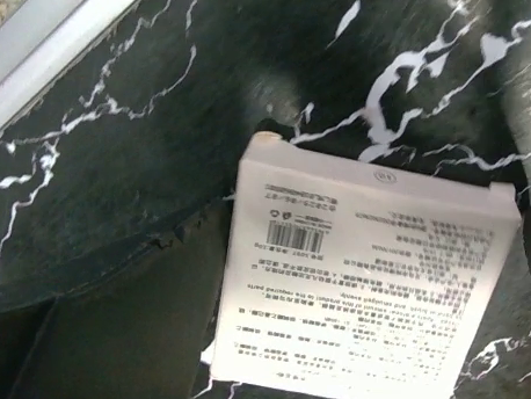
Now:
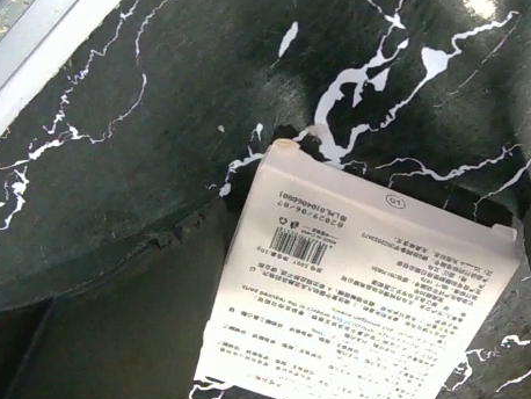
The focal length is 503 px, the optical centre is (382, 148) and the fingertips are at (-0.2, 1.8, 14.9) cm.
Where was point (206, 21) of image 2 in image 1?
out of view
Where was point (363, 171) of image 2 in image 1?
[410, 157]
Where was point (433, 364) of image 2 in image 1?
[452, 335]
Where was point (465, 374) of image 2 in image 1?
[491, 362]
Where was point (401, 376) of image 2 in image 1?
[423, 352]
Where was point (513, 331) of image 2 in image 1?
out of view
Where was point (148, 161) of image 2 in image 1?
[189, 139]
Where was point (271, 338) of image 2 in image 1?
[286, 333]
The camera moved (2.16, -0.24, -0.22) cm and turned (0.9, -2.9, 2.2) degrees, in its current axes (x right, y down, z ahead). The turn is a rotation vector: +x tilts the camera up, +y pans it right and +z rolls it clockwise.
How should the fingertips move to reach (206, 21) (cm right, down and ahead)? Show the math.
In image 1: out of view, so can't triangulate
Depth: about 13.3 cm
Right of the camera = (x - centre x) * depth / focal length = (206 - 382) * 13.3 / 503 = -4.7 cm
Down from the camera = (y - centre y) * depth / focal length = (21 - 148) * 13.3 / 503 = -3.4 cm
From the fingertips = (right, down, depth) - fingertips = (-4.7, -3.4, 13.3) - (-0.2, 1.8, 14.9) = (-4.5, -5.2, -1.6) cm
Would closing now pinch that exact spot? no
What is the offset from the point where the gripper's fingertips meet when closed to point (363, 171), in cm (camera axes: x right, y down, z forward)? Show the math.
In image 1: (410, 157)
Lens distortion: small
With the camera's turn undone = (410, 157) rotated by (-0.9, 2.9, -2.2) degrees = (436, 163)
Disparity in x = 436 - 363 = 73 px
Pixels from centre = 436 - 382 = 54 px
Depth = (focal length * move right - pixels from centre * move ahead) / disparity = (503 * 2.16 - 54 * (-0.22)) / 73 = (1086.48 - (-11.88)) / 73 = 1098.36 / 73 = 15.0 cm
Right of the camera = (x - centre x) * depth / focal length = (363 - 382) * 15.0 / 503 = -0.6 cm
Down from the camera = (y - centre y) * depth / focal length = (171 - 148) * 15.0 / 503 = 0.7 cm
From the fingertips = (right, down, depth) - fingertips = (-0.6, 0.7, 15.0) - (-0.2, 1.8, 14.9) = (-0.4, -1.1, 0.1) cm
Would closing now pinch that exact spot? maybe
